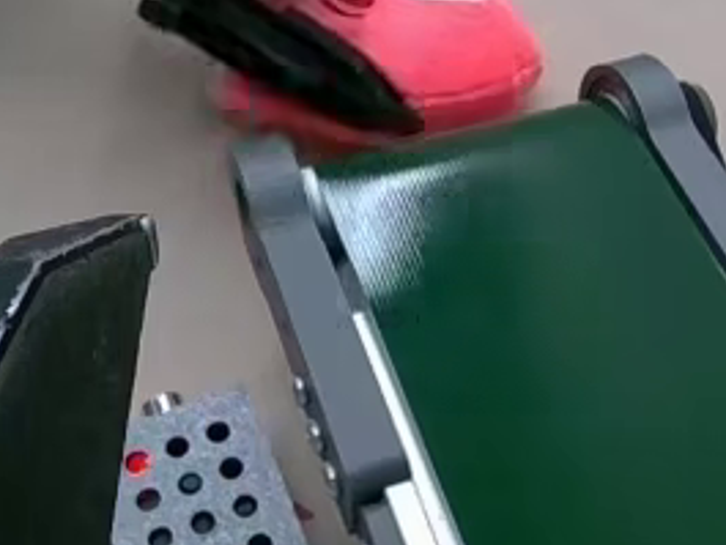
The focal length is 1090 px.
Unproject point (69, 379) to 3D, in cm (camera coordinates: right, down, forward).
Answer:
(-2.1, 0.8, 8.0)

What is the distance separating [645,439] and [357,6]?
0.16 m

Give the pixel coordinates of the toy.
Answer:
[401,34]

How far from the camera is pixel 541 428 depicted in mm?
224

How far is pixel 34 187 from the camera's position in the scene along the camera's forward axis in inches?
12.95

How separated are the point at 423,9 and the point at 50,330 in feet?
0.86

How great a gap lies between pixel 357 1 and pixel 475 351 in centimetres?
13.4

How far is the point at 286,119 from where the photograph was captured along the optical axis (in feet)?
1.06

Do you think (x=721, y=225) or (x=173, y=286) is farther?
(x=173, y=286)

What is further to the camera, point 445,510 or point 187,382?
point 187,382

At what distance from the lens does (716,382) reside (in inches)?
9.08

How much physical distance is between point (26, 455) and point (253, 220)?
17.9 cm

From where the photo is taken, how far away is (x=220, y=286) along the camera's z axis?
316 mm

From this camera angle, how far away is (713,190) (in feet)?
0.83

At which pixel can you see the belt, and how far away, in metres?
(617,335), 0.237 metres

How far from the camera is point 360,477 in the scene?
21.8 cm

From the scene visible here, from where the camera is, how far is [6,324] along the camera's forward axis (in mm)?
71

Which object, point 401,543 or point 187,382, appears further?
point 187,382

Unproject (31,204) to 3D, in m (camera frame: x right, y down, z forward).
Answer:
(-0.098, -0.021, 0.326)
